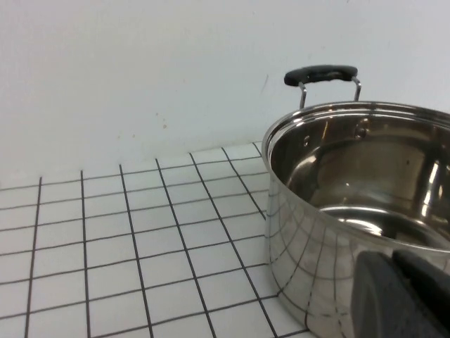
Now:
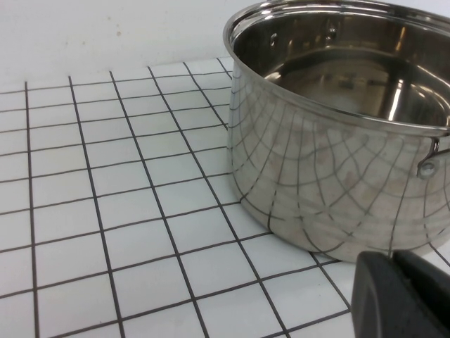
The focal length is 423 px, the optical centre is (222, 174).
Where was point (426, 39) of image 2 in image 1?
out of view
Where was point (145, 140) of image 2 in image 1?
[188, 229]
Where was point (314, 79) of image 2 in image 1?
[346, 171]
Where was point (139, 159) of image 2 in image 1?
[182, 249]
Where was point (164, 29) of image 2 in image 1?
[205, 121]
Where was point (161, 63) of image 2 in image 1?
[201, 149]
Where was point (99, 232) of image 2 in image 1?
[147, 327]
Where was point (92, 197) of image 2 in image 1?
[140, 289]
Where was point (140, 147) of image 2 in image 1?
[183, 236]
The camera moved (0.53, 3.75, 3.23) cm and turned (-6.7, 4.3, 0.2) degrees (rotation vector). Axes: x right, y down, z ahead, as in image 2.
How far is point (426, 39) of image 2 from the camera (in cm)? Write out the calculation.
Same point in image 1: out of view, so can't triangulate
Depth by eye ≈ 38.0 cm
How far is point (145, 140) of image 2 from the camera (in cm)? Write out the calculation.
Same point in image 1: (188, 229)
Lens distortion: small
Corrected for the turn = (188, 229) rotated by (6.7, -4.3, -0.2) degrees = (156, 180)
Disparity in y = 180 − 140 = 40 px
Pixels from centre = 180 − 174 = 6 px
Depth = (focal length × move down − pixels from centre × move ahead) ÷ disparity = (423 × 3.75 − 6 × 3.23) ÷ 40 = (1586.25 − 19.38) ÷ 40 = 1566.87 ÷ 40 = 39.2 cm
